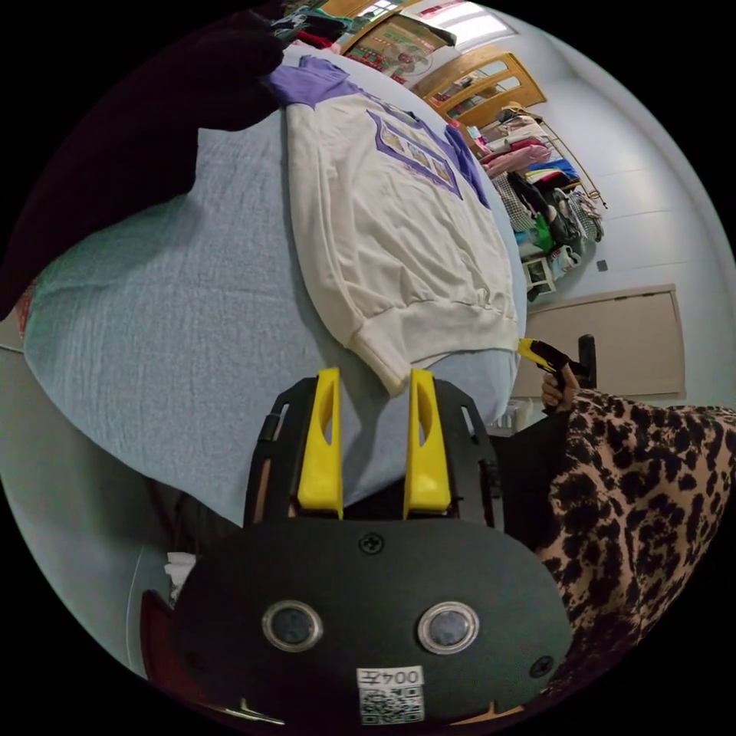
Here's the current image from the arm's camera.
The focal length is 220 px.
Question: Tell me which of pixel (304, 293) and pixel (358, 373) is more distant from the lens.
1: pixel (304, 293)
2: pixel (358, 373)
Answer: 2

Question: Tell me which of pixel (502, 303) and pixel (273, 265) is more distant from the lens.
1: pixel (502, 303)
2: pixel (273, 265)
Answer: 1

Question: Tell me which of pixel (231, 354) and pixel (444, 374) is more distant from the lens.
1: pixel (231, 354)
2: pixel (444, 374)
Answer: 2

Question: Give the depth of pixel (252, 254) relative to the camera.
1: 4.6 centimetres
2: 13.5 centimetres
3: 7.9 centimetres
4: 2.7 centimetres
Answer: 2

Question: Any idea how far pixel (304, 293) is from pixel (273, 265)?
1: 5.3 centimetres
2: 2.2 centimetres
3: 3.4 centimetres
Answer: 3

